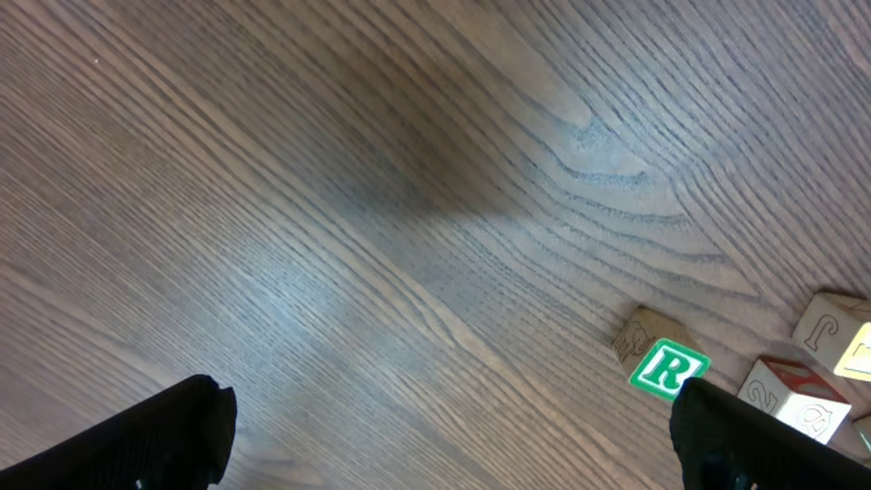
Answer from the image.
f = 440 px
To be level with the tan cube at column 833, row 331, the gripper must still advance 10.1 cm.
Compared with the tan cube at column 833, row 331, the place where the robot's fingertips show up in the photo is lower.
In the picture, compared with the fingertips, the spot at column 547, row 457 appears lower.
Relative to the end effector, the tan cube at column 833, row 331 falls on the right.
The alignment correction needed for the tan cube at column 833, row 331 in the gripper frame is 19.2 cm right and 5.7 cm down.
